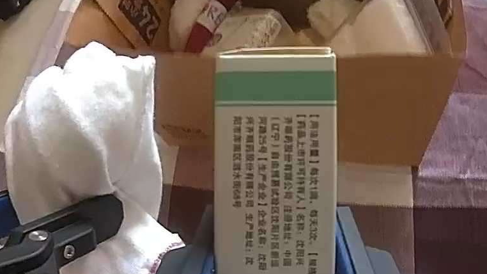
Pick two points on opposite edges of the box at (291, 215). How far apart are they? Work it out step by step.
True size ~ 2.9 cm
Opposite edges: (215, 215), (335, 215)
Size in pixels = 335 - 215 = 120 px
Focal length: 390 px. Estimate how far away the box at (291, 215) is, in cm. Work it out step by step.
Depth = focal length * true size / size in pixels = 390 * 2.9 / 120 = 9.4 cm
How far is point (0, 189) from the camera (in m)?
0.359
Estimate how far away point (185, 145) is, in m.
0.333
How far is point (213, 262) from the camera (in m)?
0.093
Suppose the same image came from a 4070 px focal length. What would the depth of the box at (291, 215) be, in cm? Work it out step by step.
Depth = focal length * true size / size in pixels = 4070 * 2.9 / 120 = 98.4 cm
